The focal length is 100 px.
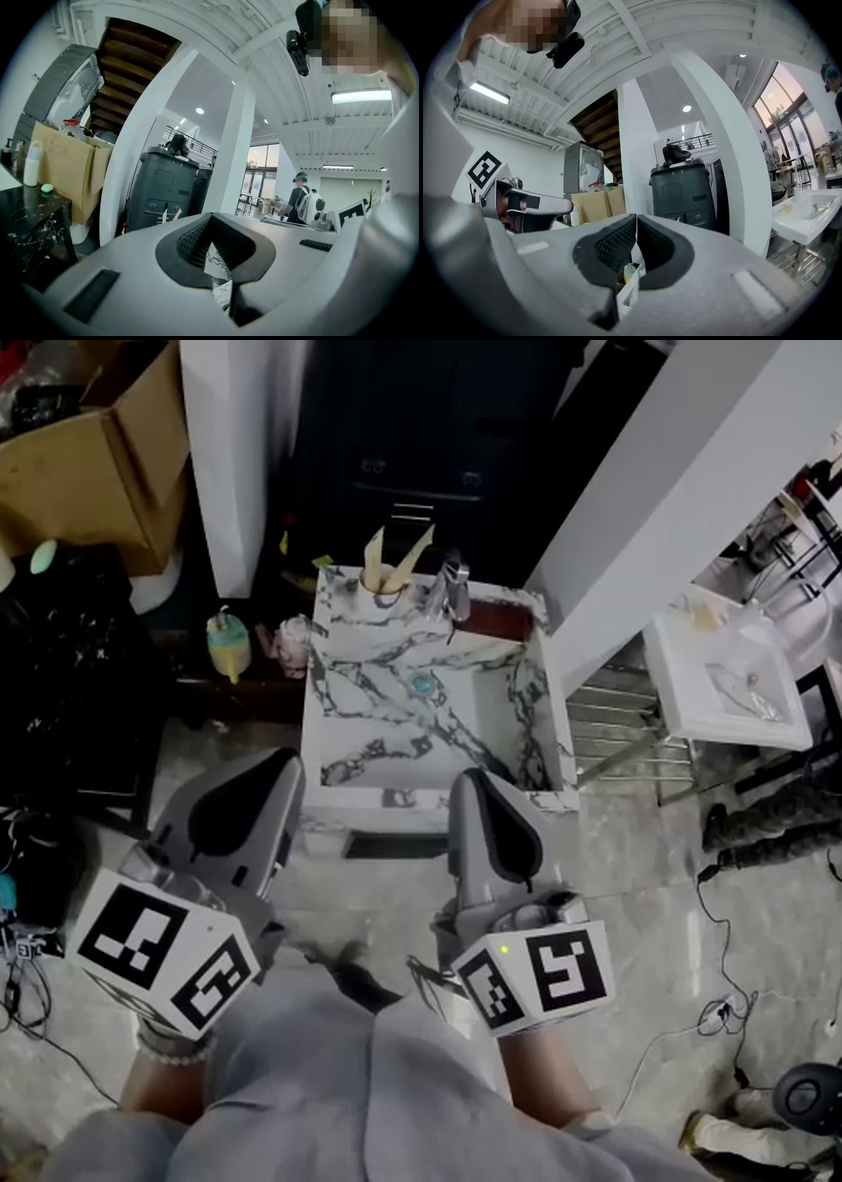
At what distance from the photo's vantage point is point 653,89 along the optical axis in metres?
4.301

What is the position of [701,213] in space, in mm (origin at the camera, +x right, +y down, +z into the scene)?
(541, 402, 683)

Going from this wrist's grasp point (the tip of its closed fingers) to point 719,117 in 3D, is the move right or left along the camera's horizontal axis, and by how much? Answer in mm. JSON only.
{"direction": "right", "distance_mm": 535}

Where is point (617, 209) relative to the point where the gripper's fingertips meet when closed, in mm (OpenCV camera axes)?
(-147, 322, 676)

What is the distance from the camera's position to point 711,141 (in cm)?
491.0

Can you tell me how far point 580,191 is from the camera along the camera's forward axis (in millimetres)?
1307

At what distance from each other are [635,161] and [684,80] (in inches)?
41.73

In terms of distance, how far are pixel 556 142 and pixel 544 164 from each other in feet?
2.433

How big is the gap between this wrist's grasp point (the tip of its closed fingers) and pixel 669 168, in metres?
0.771

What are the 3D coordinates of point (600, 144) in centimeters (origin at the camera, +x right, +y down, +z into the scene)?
(-91.8, -52.7, 246.0)

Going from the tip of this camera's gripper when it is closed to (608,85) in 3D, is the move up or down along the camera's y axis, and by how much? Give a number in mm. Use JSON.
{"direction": "up", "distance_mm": 1262}

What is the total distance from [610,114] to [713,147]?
562.9cm

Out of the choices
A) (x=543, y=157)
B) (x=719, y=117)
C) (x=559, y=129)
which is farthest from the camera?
(x=543, y=157)

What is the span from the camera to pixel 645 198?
3.714 ft

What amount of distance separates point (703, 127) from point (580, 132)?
677.2 centimetres

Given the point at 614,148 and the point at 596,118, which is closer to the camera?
the point at 596,118

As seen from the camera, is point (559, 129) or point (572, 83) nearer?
point (572, 83)

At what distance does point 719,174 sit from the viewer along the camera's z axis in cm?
85.9

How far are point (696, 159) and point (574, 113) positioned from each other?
83.95 inches

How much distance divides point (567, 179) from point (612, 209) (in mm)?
1211

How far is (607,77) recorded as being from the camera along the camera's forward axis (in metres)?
1.128

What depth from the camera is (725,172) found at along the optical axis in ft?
1.844

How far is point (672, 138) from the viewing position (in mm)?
6274

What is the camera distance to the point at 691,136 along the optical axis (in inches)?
228.22

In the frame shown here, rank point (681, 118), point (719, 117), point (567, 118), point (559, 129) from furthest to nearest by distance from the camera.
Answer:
point (681, 118)
point (559, 129)
point (567, 118)
point (719, 117)

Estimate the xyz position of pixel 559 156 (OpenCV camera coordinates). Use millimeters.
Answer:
(-2413, -271, 2722)

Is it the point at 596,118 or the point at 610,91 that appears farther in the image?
the point at 596,118
